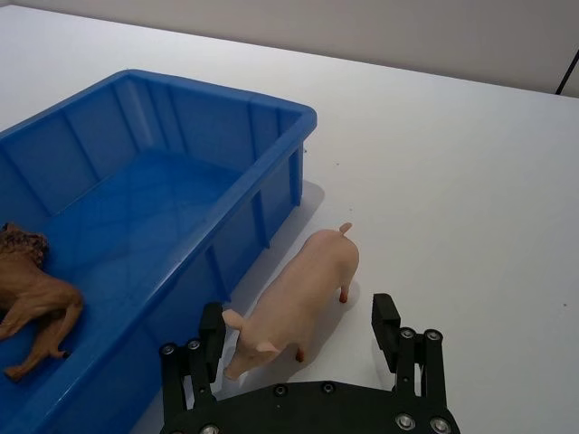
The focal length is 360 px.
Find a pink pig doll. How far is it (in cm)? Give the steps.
Pixel: (312, 276)
Edges: (225, 371), (358, 254)
Size in the image = √((358 − 225)² + (371 − 254)²) = 177 px
Real size ≈ 8.9 cm
Distance from the camera = focal length × real size / size in the image = 360 × 8.9 / 177 = 18.1 cm
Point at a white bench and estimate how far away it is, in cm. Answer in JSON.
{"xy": [452, 181], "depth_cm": 29.6}
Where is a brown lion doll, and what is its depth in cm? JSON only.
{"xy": [32, 289], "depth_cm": 19.5}
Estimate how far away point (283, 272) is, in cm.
18.3
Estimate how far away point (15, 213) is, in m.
0.243
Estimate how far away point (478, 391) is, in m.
0.181
